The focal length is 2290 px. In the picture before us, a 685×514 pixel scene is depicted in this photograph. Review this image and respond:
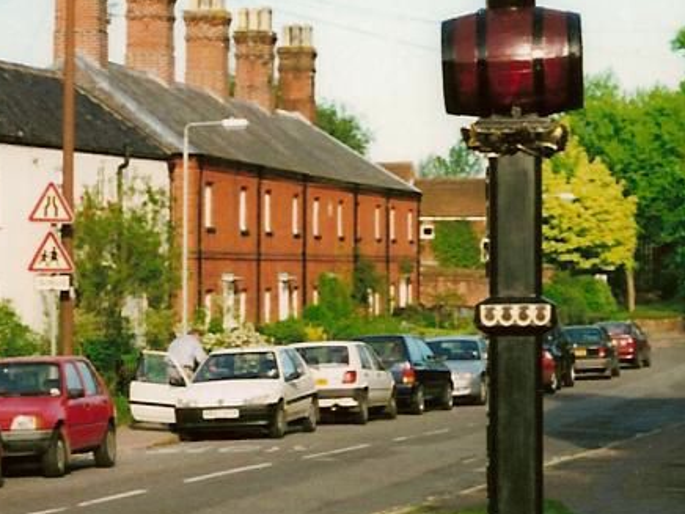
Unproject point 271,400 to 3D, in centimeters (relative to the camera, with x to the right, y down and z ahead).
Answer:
(-124, 248, 3978)

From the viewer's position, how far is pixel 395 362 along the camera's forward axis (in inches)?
1966

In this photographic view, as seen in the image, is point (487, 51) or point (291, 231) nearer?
point (487, 51)

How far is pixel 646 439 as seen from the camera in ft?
121

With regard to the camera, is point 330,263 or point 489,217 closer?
point 489,217

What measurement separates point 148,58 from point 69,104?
31.5 m

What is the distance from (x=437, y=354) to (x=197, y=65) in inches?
952

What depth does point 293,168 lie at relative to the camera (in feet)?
246

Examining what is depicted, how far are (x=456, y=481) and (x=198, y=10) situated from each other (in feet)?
164

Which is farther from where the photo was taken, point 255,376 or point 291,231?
point 291,231

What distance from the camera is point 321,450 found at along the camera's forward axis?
36.0 m

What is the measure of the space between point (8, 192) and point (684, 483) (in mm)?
31568

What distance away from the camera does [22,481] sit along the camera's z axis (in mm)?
29743

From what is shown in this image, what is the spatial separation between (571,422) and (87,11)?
95.6ft

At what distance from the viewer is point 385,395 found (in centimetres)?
4714

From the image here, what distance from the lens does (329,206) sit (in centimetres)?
7985

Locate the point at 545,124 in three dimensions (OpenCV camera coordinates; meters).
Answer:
(0.83, -0.54, 9.43)

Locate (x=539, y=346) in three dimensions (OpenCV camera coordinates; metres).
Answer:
(0.81, 0.37, 9.43)

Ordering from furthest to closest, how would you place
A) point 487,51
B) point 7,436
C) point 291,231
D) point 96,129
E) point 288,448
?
point 291,231, point 96,129, point 288,448, point 7,436, point 487,51

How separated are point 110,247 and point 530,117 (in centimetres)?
4250

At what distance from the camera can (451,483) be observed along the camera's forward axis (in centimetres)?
2862

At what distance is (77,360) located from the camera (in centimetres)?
3245

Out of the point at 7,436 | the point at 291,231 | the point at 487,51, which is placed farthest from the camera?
the point at 291,231
